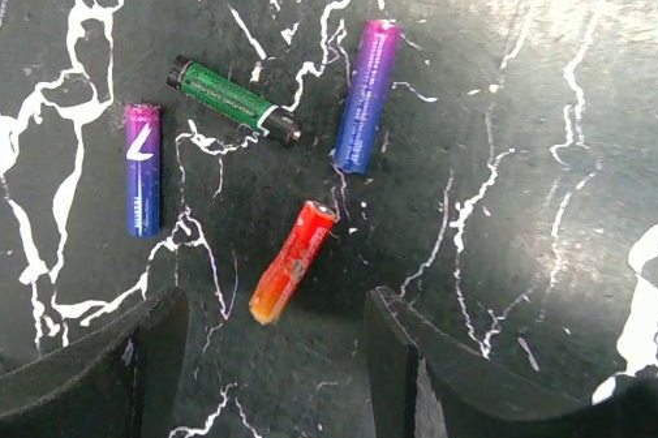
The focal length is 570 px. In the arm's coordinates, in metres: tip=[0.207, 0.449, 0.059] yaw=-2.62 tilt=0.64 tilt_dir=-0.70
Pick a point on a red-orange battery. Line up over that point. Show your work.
Red-orange battery: at (314, 222)
Where the gripper would land: (298, 265)
Gap right in the image ≈ 0.005 m
Gap up in the image ≈ 0.013 m
Image right, in the arm's axes = (cos(yaw), sin(yaw)) = (cos(-2.62), sin(-2.62)) = (-0.867, -0.498)
Image up, in the arm's axes = (-sin(yaw), cos(yaw)) = (0.498, -0.867)
Move = gap right × image right + gap up × image up = 0.005 × (-0.867, -0.498) + 0.013 × (0.498, -0.867) = (0.002, -0.014) m
New position = tip + move = (0.207, 0.449) + (0.002, -0.014) = (0.209, 0.435) m
Length of the move = √(0.002² + (-0.014)²) = 0.014 m
Lined up already (within 0.02 m)? 0.014 < 0.02, so yes
